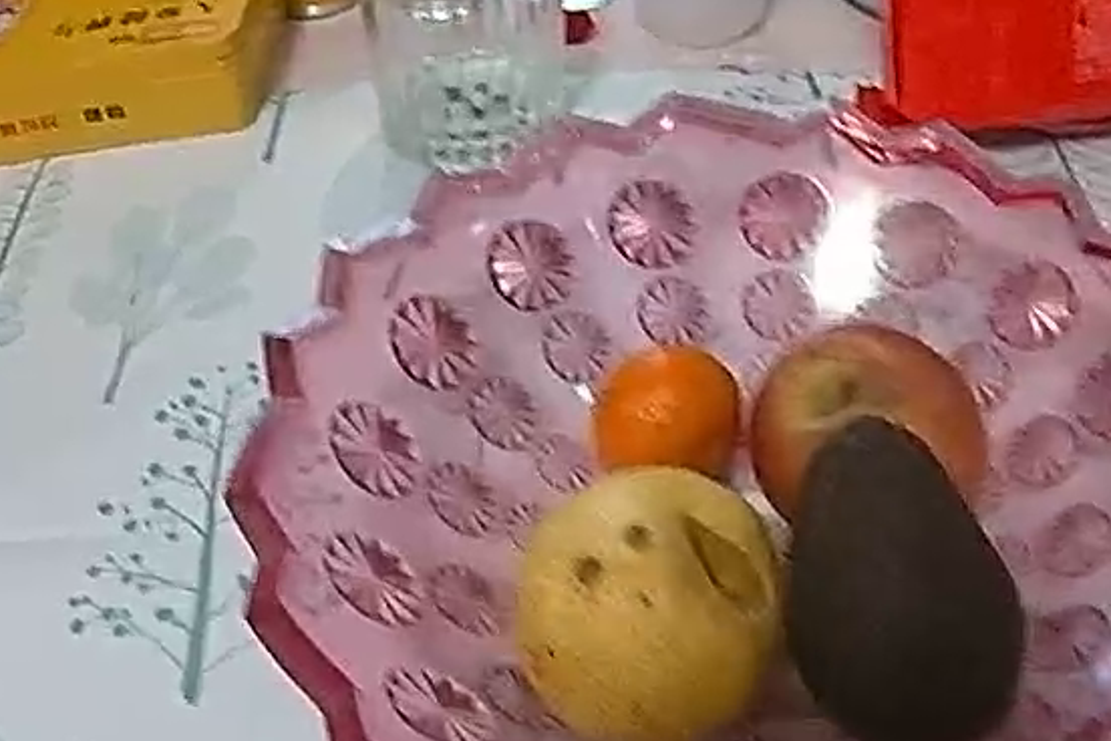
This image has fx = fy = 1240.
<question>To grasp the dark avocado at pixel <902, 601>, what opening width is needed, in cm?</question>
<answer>5.4 cm.</answer>
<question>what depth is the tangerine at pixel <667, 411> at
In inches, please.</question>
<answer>13.5 in.</answer>
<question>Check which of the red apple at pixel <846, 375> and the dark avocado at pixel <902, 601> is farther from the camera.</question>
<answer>The red apple.</answer>
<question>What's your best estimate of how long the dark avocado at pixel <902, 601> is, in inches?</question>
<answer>3.0 in.</answer>
